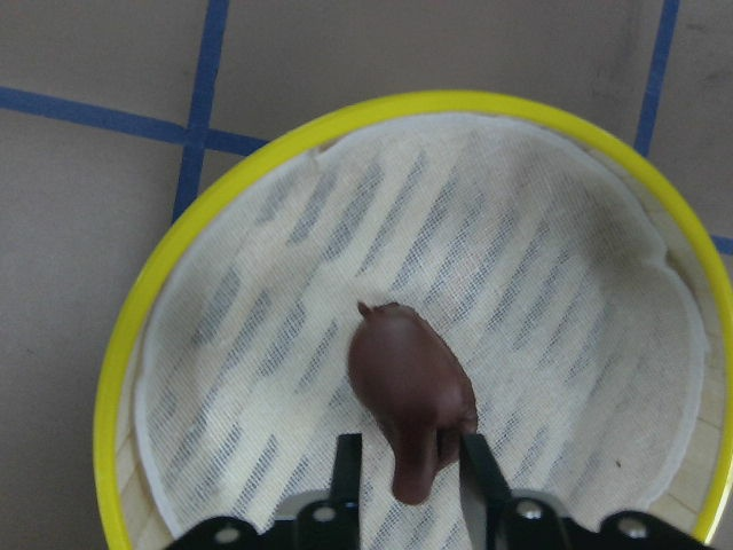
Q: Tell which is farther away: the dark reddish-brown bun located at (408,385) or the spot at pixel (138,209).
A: spot at pixel (138,209)
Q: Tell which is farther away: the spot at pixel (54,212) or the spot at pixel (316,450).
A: spot at pixel (54,212)
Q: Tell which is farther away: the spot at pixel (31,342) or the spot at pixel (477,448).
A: spot at pixel (31,342)
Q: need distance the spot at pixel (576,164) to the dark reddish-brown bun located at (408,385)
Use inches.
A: 3.9
